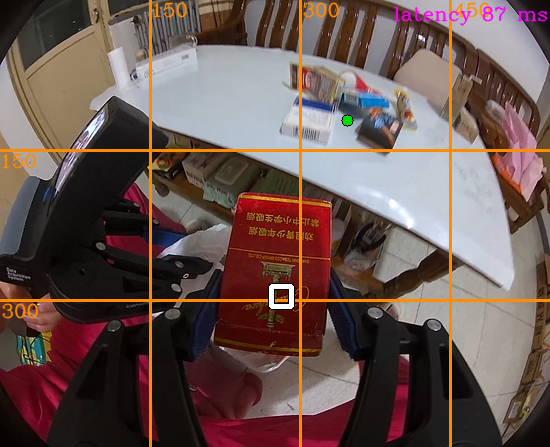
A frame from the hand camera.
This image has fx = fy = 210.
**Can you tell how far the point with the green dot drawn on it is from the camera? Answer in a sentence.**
Its depth is about 28.3 cm.

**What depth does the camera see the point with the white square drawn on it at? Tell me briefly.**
9.8 cm.

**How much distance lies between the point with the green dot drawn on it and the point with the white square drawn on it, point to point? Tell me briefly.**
Straight line: 28.4 cm.

